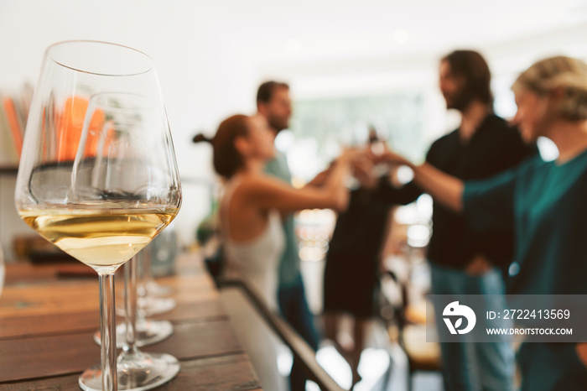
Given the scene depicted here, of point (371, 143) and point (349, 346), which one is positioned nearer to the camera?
point (371, 143)

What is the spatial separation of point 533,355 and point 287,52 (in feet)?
16.3

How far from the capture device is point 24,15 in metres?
1.55

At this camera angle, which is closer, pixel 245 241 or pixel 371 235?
pixel 245 241

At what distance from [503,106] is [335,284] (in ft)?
14.3

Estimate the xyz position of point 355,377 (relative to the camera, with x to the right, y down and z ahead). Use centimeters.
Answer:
(37, 109, 238)

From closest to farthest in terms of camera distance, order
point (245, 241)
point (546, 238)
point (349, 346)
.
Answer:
1. point (546, 238)
2. point (245, 241)
3. point (349, 346)

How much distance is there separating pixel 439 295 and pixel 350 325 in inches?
68.9

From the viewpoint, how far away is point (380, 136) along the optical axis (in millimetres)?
1978

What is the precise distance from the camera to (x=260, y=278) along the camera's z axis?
5.12ft

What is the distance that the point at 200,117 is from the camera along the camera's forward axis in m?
3.21

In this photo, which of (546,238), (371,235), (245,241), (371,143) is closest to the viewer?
(546,238)

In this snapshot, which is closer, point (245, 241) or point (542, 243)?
point (542, 243)

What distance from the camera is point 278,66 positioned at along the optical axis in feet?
19.2

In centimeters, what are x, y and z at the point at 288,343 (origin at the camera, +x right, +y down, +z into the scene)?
(-1, 23, 62)

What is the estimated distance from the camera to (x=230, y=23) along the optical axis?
4320 millimetres

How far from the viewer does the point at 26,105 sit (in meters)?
1.45

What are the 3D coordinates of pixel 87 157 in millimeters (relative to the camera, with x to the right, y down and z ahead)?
(-175, -32, 337)

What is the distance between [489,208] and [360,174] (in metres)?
0.75

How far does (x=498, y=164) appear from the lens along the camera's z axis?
5.60 ft

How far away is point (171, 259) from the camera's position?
1.18 m

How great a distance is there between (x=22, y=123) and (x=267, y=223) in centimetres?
99

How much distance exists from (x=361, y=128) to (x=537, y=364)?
1.33m
